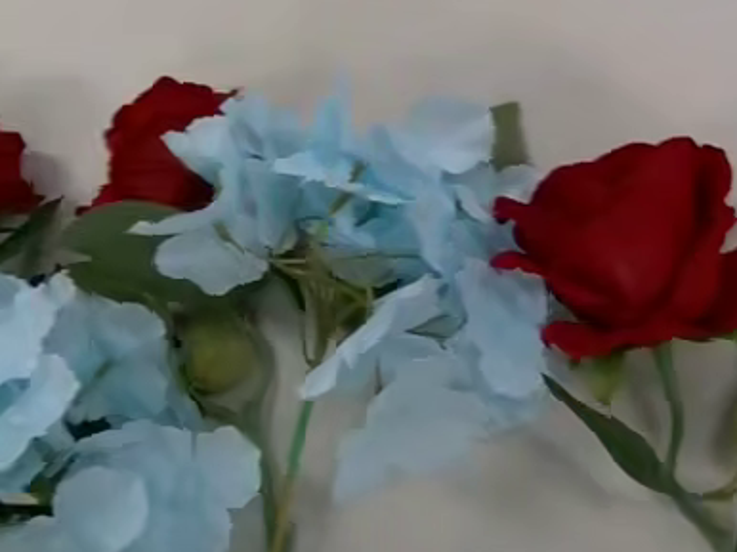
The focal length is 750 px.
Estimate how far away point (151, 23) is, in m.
0.405
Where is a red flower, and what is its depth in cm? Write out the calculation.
Pixel: (629, 245)
Edge pixels: (606, 156), (667, 341)
Size in the image = √((667 - 606)² + (341 - 156)²) = 195 px
Actual size ≈ 6.3 cm
Distance from the camera = focal length × actual size / size in the image = 750 × 6.3 / 195 = 24.2 cm
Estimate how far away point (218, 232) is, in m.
0.268
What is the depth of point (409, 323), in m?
0.241
